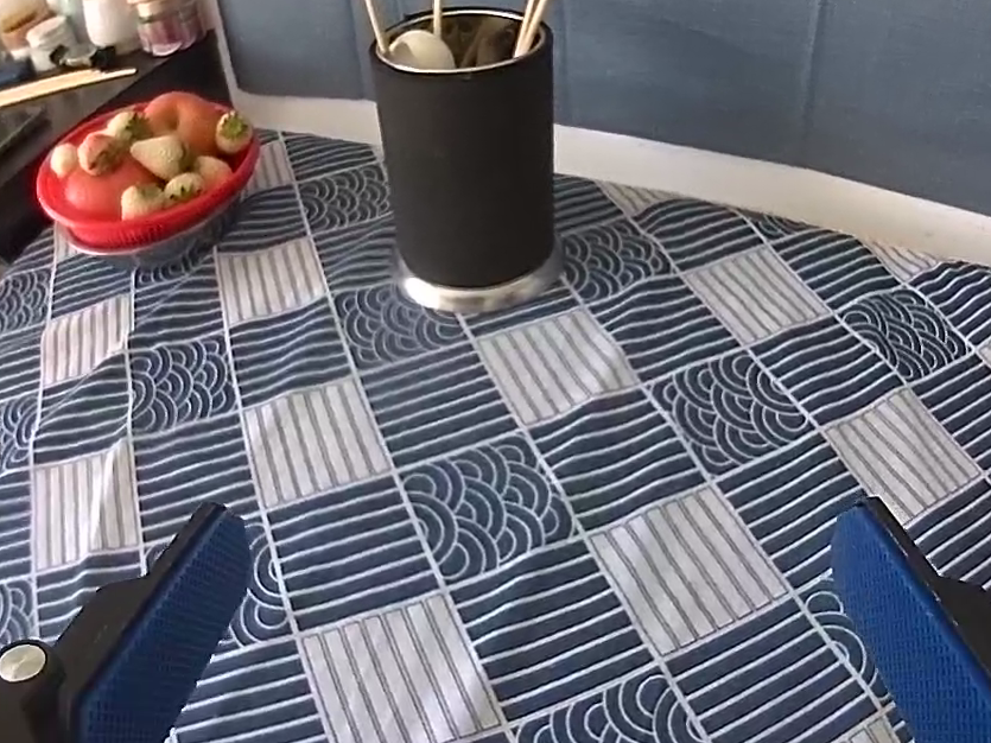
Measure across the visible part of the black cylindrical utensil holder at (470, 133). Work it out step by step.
Actual size ≈ 9.6 cm
Edges: (390, 181), (552, 165)
Apparent size = √((552 - 390)² + (181 - 165)²) = 163 px
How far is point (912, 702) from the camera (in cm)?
8.0
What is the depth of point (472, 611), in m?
0.31
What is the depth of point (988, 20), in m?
0.41
